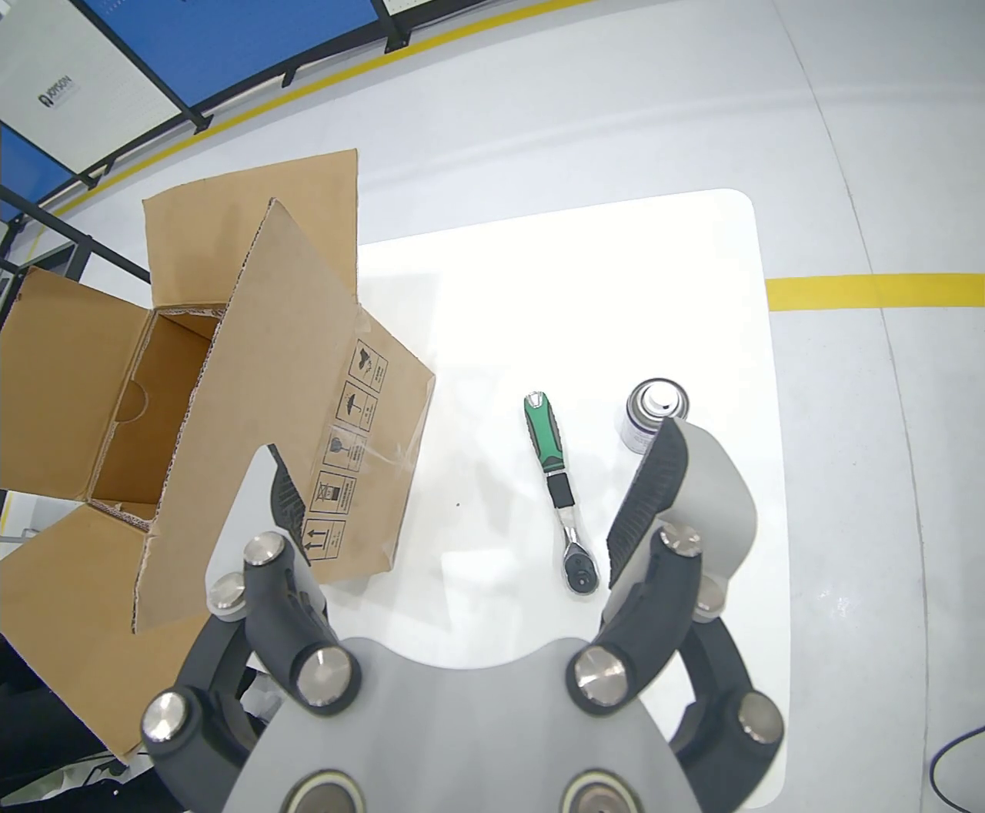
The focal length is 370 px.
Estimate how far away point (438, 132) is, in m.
1.52
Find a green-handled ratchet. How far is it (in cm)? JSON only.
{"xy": [579, 566], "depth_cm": 33.3}
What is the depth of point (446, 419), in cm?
43.6
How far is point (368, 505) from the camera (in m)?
0.35
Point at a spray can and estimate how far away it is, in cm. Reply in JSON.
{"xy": [655, 399], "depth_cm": 26.7}
